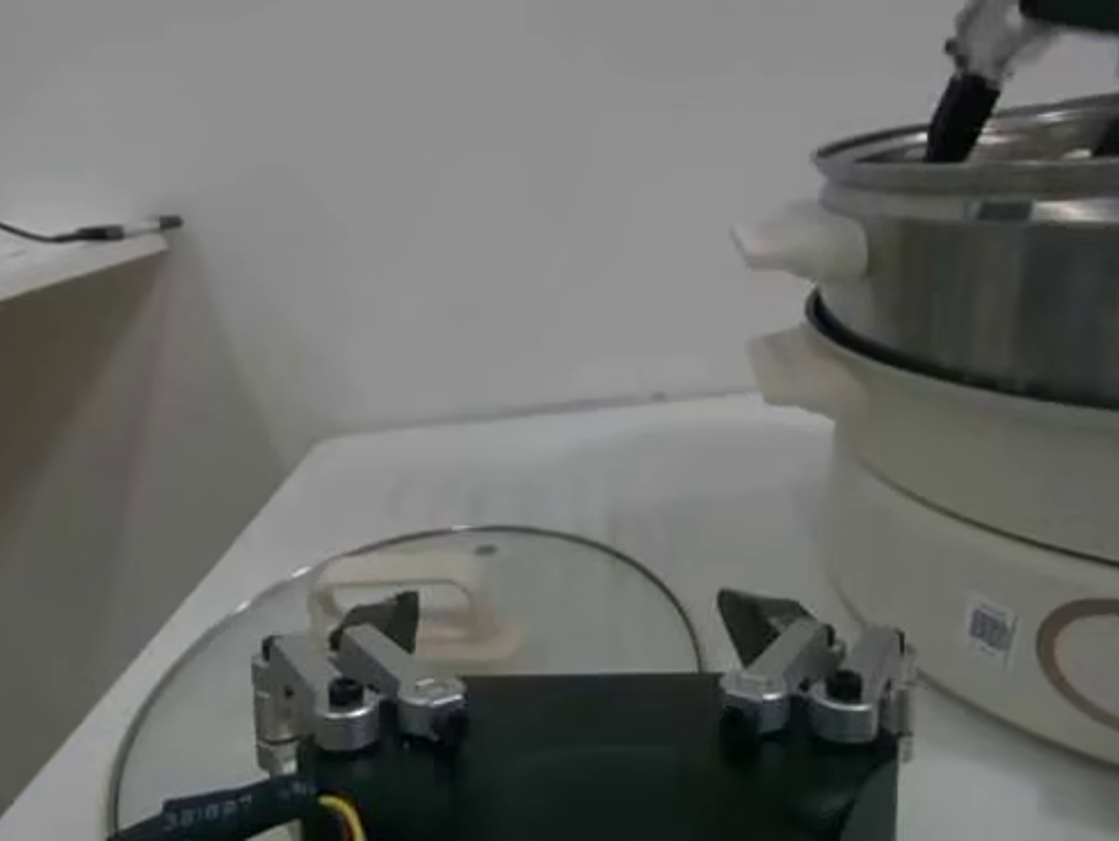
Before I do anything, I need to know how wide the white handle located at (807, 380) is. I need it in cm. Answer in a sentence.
To grasp the white handle located at (807, 380), the gripper must open about 3 centimetres.
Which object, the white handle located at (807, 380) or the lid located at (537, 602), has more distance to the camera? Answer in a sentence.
Seen from the camera, of the white handle located at (807, 380) and the lid located at (537, 602) the further one is the lid.
